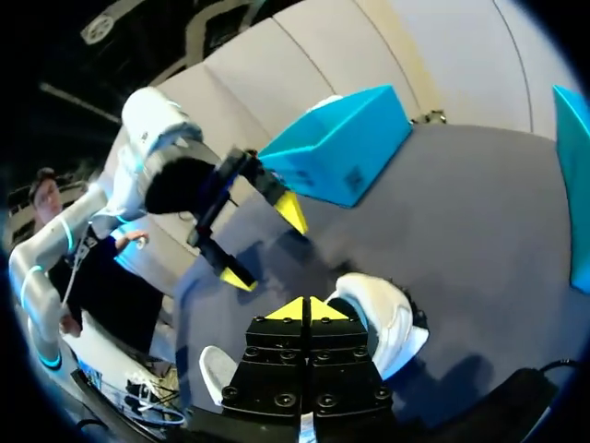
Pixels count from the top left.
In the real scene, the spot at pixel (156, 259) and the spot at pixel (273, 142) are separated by 1722 mm, point to point.
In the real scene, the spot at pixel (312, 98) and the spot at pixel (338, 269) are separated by 1849 mm, point to point.
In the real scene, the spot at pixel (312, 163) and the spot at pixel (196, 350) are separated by 517 mm, point to point.
